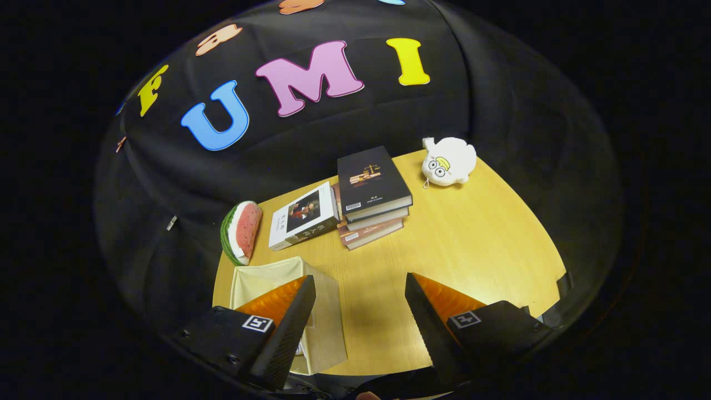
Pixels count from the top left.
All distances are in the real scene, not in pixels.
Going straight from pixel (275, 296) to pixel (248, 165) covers 78.4 cm.
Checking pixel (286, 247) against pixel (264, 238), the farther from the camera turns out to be pixel (264, 238).
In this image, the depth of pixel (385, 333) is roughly 29.7 cm.
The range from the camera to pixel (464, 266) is 34.4 cm.
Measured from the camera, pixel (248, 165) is 68.3 cm away.
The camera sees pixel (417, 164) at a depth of 62.9 cm.
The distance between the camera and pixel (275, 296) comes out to 10.2 cm.
